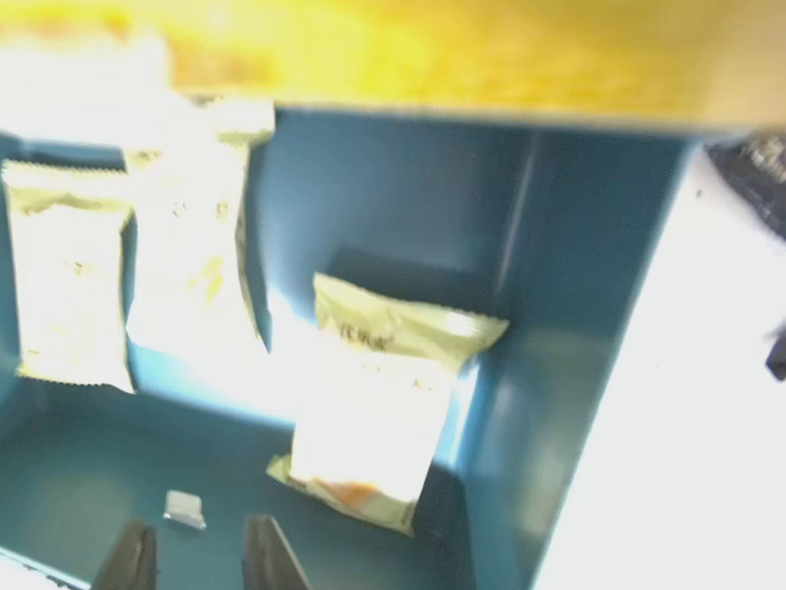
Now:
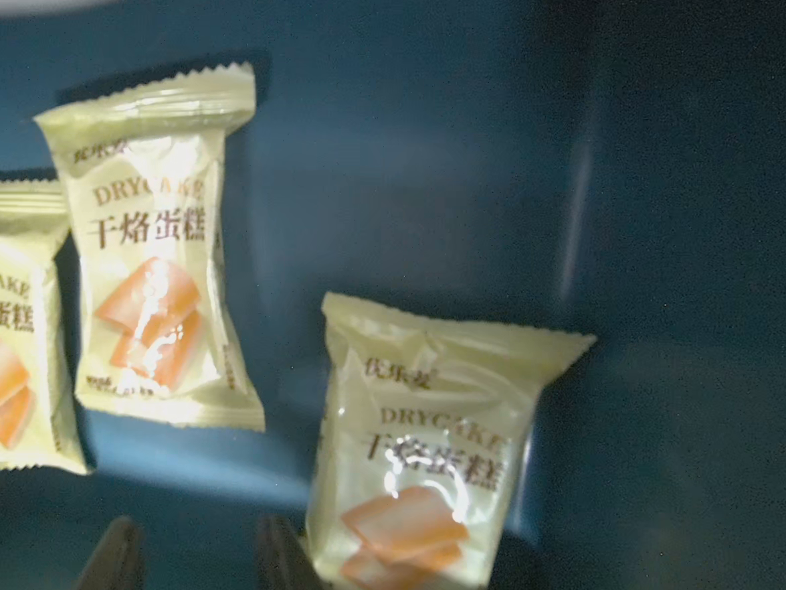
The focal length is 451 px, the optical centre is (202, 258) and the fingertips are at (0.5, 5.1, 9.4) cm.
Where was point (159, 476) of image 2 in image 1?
[185, 400]
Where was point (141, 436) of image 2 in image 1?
[173, 369]
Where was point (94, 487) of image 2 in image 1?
[137, 404]
